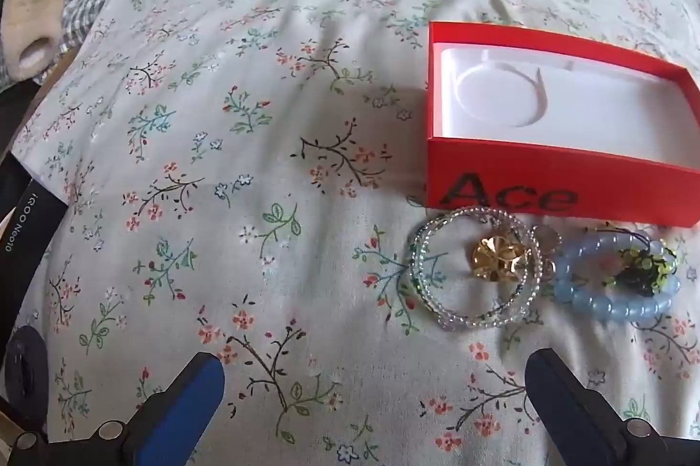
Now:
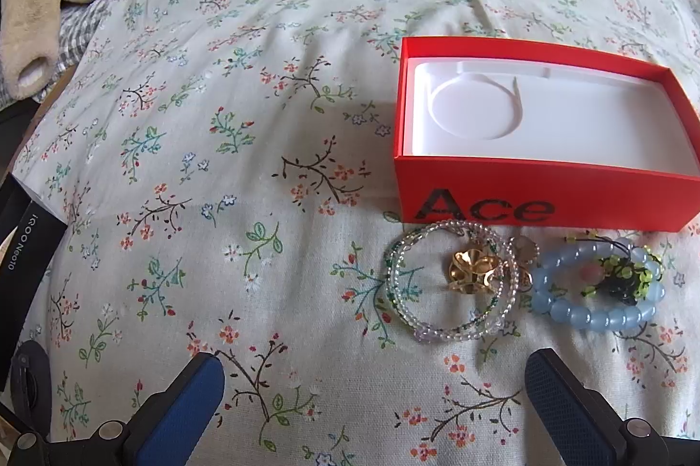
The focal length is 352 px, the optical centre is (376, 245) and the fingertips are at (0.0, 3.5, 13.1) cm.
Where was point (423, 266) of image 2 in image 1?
[447, 252]
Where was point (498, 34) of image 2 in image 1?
[519, 25]
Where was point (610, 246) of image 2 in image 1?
[630, 238]
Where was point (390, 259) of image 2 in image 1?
[414, 244]
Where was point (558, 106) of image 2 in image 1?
[580, 98]
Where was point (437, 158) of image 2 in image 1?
[473, 141]
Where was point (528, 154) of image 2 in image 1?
[553, 143]
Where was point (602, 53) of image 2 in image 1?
[622, 49]
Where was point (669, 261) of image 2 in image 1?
[682, 256]
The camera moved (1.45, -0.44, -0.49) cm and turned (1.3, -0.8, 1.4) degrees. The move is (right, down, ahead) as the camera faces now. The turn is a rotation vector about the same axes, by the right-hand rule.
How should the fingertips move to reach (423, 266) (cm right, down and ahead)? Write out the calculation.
Same point in image 1: (447, 252)
Lens distortion: small
With the camera's turn undone = (447, 252) rotated by (-1.3, 0.8, -1.4) degrees = (452, 258)
Parallax in x = 452 - 423 = 29 px
Pixels from centre = 452 - 376 = 76 px
Depth = (focal length · move right - pixels from centre · move ahead) / parallax = (352 · 1.45 - 76 · (-0.49)) / 29 = (510.4 - (-37.24)) / 29 = 547.64 / 29 = 18.9 cm
Right of the camera = (x - centre x) · depth / focal length = (423 - 376) · 18.9 / 352 = 2.5 cm
Down from the camera = (y - centre y) · depth / focal length = (266 - 245) · 18.9 / 352 = 1.1 cm
Offset = (right, down, depth) - fingertips = (2.5, 1.1, 18.9) - (0.0, 3.5, 13.1) = (2.5, -2.4, 5.8) cm
Is that point where the fingertips would close? no
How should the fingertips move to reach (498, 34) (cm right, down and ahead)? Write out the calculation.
Same point in image 1: (519, 25)
Lens distortion: too large to triangulate
Depth ≈ 24.0 cm
Right of the camera ≈ 10.1 cm
Down from the camera ≈ -17.4 cm
Offset = (right, down, depth) - fingertips = (10.1, -17.4, 24.0) - (0.0, 3.5, 13.1) = (10.1, -20.9, 10.9) cm
Is that point where the fingertips would close? no
